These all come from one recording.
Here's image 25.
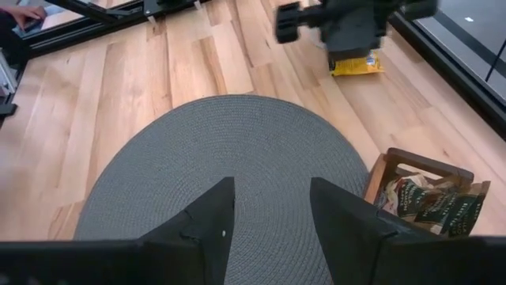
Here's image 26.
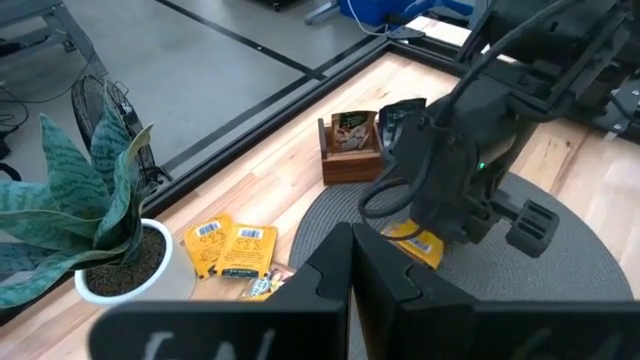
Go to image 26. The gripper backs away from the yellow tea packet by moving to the right.
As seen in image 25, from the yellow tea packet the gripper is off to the left.
